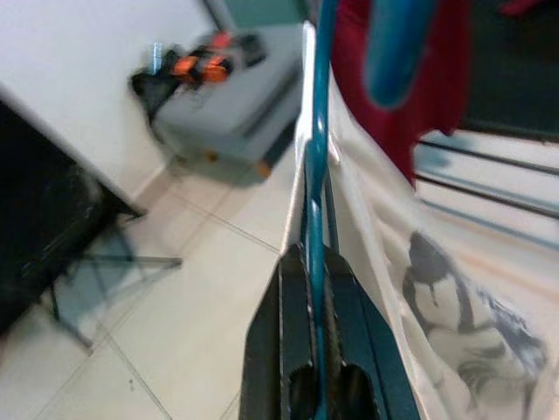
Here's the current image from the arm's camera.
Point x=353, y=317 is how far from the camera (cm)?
around 7.4 centimetres
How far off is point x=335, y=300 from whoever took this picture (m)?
around 0.078 metres
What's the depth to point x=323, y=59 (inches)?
around 4.1 inches
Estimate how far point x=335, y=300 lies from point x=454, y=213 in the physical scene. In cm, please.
around 89.8 centimetres
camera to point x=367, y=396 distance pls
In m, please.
around 0.063 metres
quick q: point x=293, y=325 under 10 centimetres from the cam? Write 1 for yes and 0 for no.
1
